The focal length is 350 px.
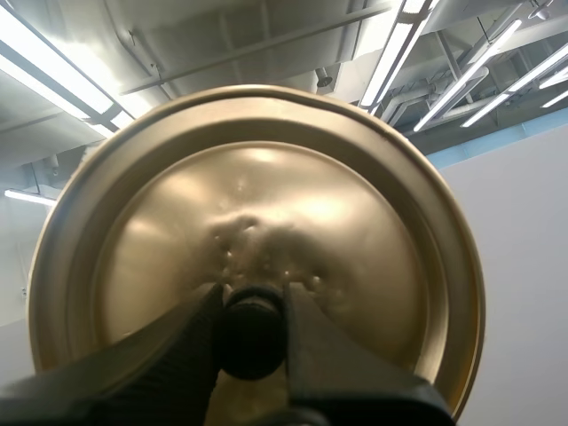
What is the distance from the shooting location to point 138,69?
224.5cm

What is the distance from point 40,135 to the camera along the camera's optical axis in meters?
2.92

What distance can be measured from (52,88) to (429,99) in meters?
4.27

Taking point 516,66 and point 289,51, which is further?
point 516,66

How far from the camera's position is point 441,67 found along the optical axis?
3.77 metres

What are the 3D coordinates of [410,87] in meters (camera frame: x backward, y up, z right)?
(-4.193, 1.525, 1.466)

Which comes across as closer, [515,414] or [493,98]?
[515,414]

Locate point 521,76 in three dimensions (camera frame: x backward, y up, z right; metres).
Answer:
(-4.039, 1.604, 2.733)

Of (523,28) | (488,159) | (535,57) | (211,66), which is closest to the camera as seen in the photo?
(488,159)

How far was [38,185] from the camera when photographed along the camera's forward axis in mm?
3657

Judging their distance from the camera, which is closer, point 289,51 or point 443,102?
point 289,51

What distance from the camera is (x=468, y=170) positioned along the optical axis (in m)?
0.45

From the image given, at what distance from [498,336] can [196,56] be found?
2335mm

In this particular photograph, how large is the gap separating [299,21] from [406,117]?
3173 millimetres

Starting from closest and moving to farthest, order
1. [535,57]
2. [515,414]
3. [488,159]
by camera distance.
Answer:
[515,414] < [488,159] < [535,57]

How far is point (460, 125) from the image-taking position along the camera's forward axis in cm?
491.0

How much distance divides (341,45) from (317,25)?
28.5 cm

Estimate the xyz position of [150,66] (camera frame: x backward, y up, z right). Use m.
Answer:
(-2.240, 0.956, -0.914)

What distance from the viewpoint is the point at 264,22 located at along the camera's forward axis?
2096 millimetres

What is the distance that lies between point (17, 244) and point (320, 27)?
136.72 inches

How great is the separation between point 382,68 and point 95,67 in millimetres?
1815

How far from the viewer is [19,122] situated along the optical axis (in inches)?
106.60

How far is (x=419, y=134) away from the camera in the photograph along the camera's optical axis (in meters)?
4.98
